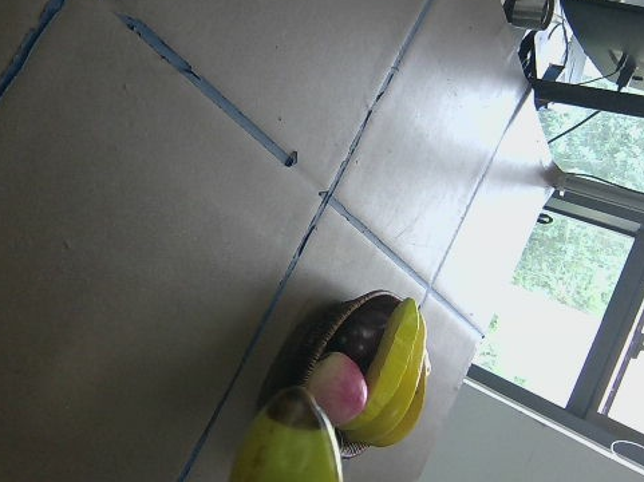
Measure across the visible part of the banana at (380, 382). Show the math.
Physical size: about 17.0 cm
Endpoints: (359, 429), (416, 303)
Size in pixels = sqrt((416 - 359)^2 + (429 - 303)^2) = 138 px
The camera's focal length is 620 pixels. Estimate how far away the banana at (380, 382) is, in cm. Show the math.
Distance = focal length * physical size / size in pixels = 620 * 17.0 / 138 = 76.4 cm
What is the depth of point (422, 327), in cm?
78.8
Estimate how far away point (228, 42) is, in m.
0.523
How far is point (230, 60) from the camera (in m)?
0.532
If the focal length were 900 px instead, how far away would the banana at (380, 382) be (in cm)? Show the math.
Distance = focal length * physical size / size in pixels = 900 * 17.0 / 138 = 110.9 cm
